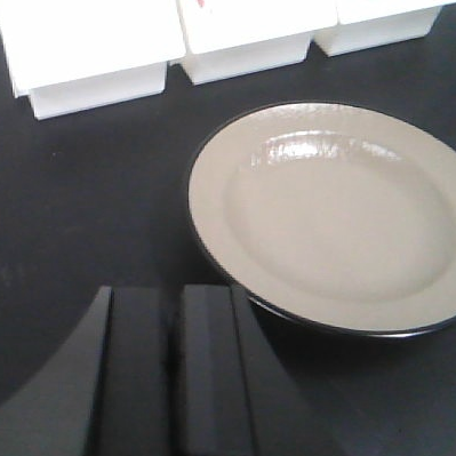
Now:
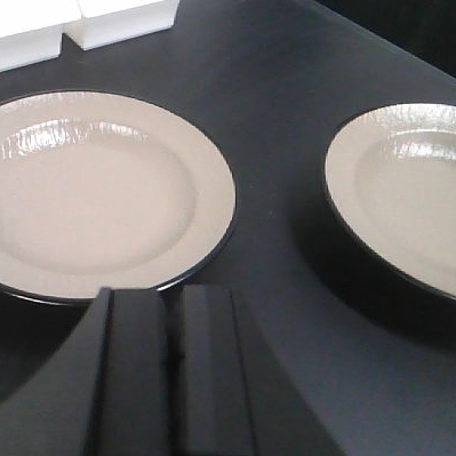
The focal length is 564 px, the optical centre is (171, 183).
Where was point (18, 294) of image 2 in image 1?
[270, 308]
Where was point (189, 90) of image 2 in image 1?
[442, 109]
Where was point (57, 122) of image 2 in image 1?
[306, 134]
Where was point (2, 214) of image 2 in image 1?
[252, 222]
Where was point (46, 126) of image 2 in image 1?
[294, 136]
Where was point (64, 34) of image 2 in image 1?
[312, 40]
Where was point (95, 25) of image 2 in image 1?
[346, 32]
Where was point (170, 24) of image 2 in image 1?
[425, 33]
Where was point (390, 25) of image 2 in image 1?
out of view
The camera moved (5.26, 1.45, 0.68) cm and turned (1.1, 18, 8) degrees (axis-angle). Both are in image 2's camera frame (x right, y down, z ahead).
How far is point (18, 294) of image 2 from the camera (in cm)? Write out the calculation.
In image 1: (270, 308)
Lens distortion: small
Corrected for the turn = (270, 308) rotated by (-1.1, -18, -8) degrees = (109, 316)
Parallax in x = 109 − 18 = 91 px
Pixels from centre = 109 − 171 = -62 px
Depth = (focal length × move right − pixels from centre × move ahead) ÷ parallax = (564 × 5.26 − (-62) × 0.68) ÷ 91 = (2966.64 − (-42.16)) ÷ 91 = 3008.8 ÷ 91 = 33.1 cm
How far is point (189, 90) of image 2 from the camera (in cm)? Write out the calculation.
In image 1: (442, 109)
Lens distortion: small
Corrected for the turn = (442, 109) rotated by (-1.1, -18, -8) degrees = (236, 104)
Parallax in x = 236 − 189 = 47 px
Pixels from centre = 236 − 171 = 65 px
Depth = (focal length × move right − pixels from centre × move ahead) ÷ parallax = (564 × 5.26 − 65 × 0.68) ÷ 47 = (2966.64 − 44.2) ÷ 47 = 2922.44 ÷ 47 = 62.2 cm
